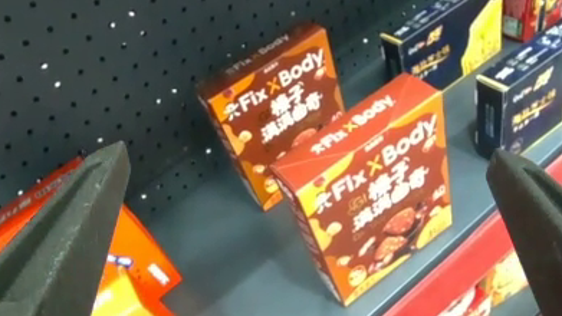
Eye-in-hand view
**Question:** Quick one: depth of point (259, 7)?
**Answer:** Approx. 56.6 cm

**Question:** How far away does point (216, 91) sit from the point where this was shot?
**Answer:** Approx. 46.1 cm

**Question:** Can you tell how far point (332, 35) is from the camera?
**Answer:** Approx. 64.8 cm

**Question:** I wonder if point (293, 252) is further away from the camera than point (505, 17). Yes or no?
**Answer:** No

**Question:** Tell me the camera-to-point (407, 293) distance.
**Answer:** Approx. 45.5 cm

